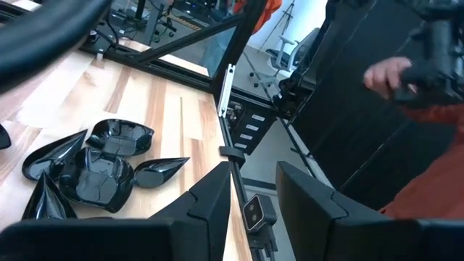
Estimate the left/right move needed to align the gripper with the small glossy plate located at (121, 137). left: 0.192 metres
From where this photo was taken, how far away is the small glossy plate located at (121, 137)? 0.377 metres
